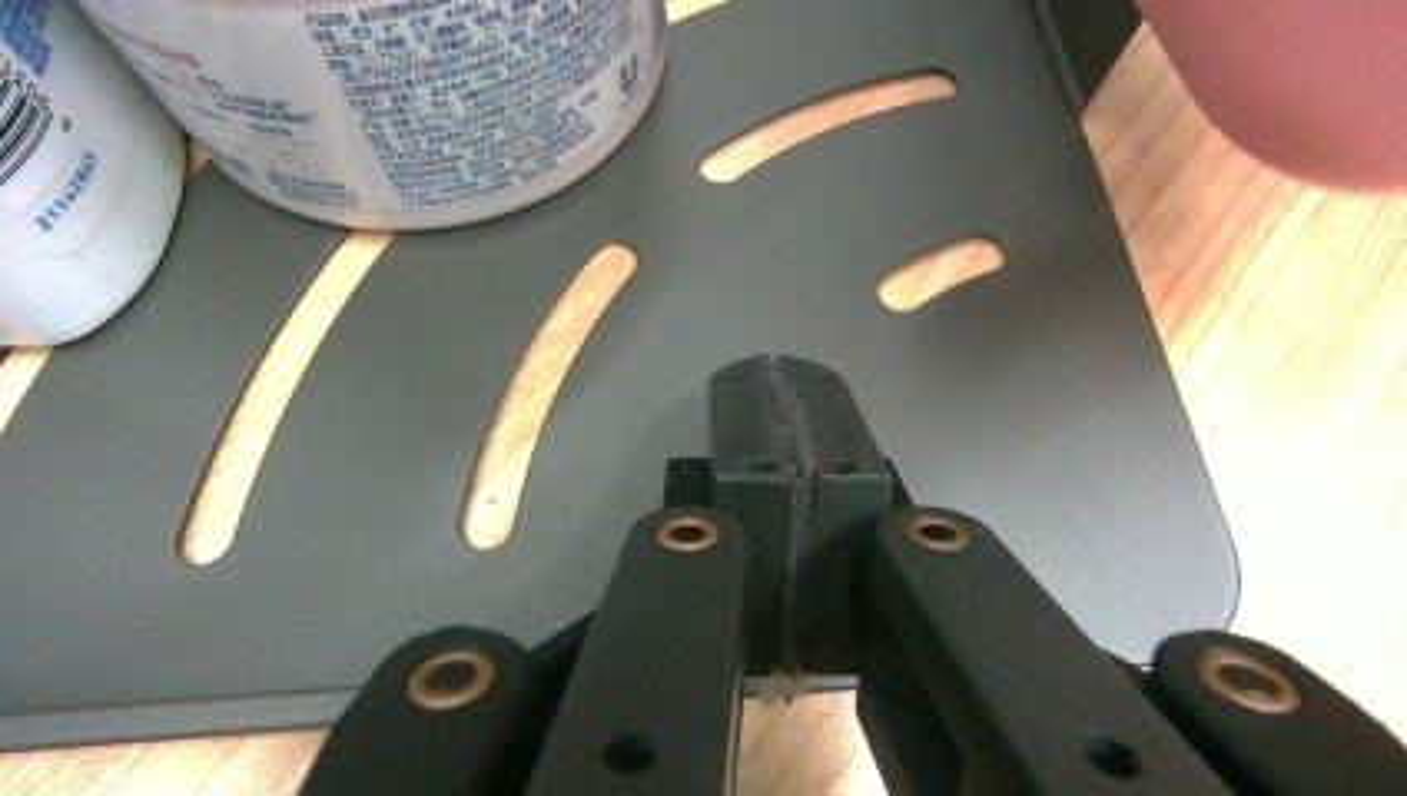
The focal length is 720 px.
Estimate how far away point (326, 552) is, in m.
0.103
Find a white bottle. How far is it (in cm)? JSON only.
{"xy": [403, 114], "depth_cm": 10.0}
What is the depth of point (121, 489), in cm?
10.6
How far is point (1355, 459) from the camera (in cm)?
11.5
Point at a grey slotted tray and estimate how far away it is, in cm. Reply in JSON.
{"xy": [1013, 389], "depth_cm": 11.6}
